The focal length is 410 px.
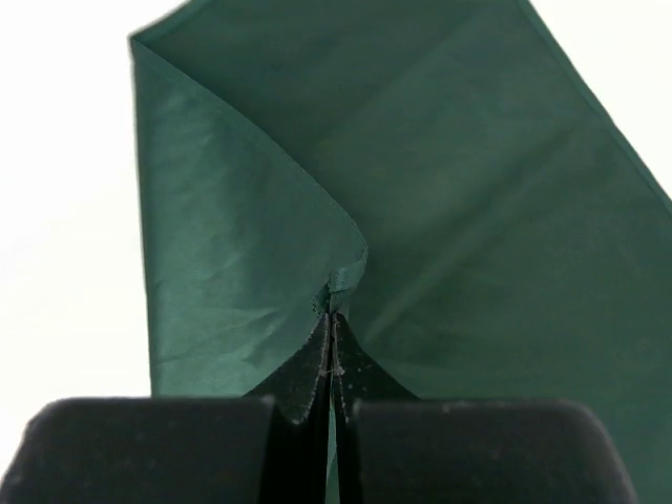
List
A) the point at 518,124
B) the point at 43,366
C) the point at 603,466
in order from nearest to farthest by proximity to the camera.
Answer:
the point at 603,466
the point at 43,366
the point at 518,124

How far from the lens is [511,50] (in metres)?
0.272

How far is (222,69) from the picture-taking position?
0.252 meters

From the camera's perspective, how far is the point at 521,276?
27.7 cm

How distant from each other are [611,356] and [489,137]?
0.177 meters

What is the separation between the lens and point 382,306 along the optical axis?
26.3 centimetres

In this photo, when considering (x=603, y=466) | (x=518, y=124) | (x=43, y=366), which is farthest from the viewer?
(x=518, y=124)

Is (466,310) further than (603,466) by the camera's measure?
Yes

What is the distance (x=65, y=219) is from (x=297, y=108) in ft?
0.513

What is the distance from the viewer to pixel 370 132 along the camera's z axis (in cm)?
26.3

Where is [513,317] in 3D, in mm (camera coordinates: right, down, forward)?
(122, 44, 277)

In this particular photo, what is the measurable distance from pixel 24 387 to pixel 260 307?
15.0cm

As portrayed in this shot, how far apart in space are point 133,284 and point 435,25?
25.2 cm

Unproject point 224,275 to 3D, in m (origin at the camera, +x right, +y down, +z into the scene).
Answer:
(-0.067, 0.014, 0.251)

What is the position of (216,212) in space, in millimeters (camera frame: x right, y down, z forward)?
(-71, -25, 250)

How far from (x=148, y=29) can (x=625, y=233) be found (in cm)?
34.2

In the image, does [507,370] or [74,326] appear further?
[507,370]

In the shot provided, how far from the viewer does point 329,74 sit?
260 millimetres

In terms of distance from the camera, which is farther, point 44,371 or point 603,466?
point 44,371

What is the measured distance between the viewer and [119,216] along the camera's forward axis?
0.815 ft

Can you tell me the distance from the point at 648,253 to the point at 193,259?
1.019 ft

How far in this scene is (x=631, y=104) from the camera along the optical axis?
0.287m

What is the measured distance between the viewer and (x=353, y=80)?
261 mm
